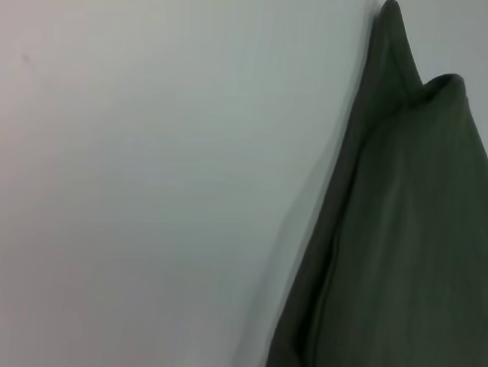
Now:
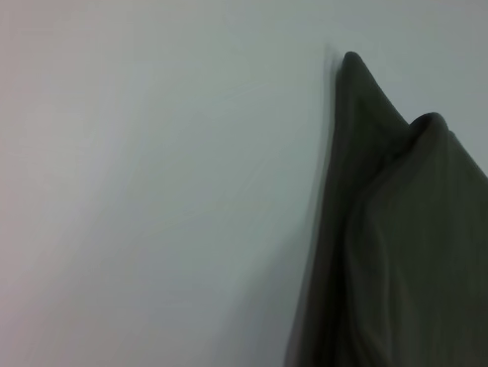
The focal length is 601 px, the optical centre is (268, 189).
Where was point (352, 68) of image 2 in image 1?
[390, 15]
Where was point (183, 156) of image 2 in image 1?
[245, 36]
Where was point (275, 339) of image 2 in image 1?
[293, 226]
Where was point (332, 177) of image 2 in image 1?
[356, 107]
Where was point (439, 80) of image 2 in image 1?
[448, 62]
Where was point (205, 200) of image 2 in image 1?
[257, 83]
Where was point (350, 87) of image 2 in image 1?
[384, 34]
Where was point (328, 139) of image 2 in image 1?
[357, 73]
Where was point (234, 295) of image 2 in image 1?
[267, 174]
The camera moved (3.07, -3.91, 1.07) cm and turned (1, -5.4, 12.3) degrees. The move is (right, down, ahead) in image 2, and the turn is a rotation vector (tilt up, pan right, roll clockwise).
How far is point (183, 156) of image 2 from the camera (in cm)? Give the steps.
Same point in image 1: (245, 36)
Lens distortion: small
Without the rotation = (245, 36) rotated by (-1, 5.4, -12.3) degrees = (270, 50)
Shift in y = 50 - 156 = -106 px
Pixels from centre = 50 - 189 = -139 px
Depth = (focal length * move down - pixels from centre * move ahead) / shift = (601 * (-3.91) - (-139) * 1.07) / (-106) = (-2349.91 - (-148.73)) / (-106) = -2201.18 / (-106) = 20.8 cm
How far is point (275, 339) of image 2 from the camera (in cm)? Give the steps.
Same point in image 1: (293, 226)
Lens distortion: small
Without the rotation = (293, 226) rotated by (-1, 5.4, -12.3) degrees = (358, 225)
Shift in y = 225 - 339 = -114 px
Pixels from centre = 225 - 189 = 36 px
Depth = (focal length * move down - pixels from centre * move ahead) / shift = (601 * (-3.91) - 36 * 1.07) / (-114) = (-2349.91 - 38.52) / (-114) = -2388.43 / (-114) = 21.0 cm
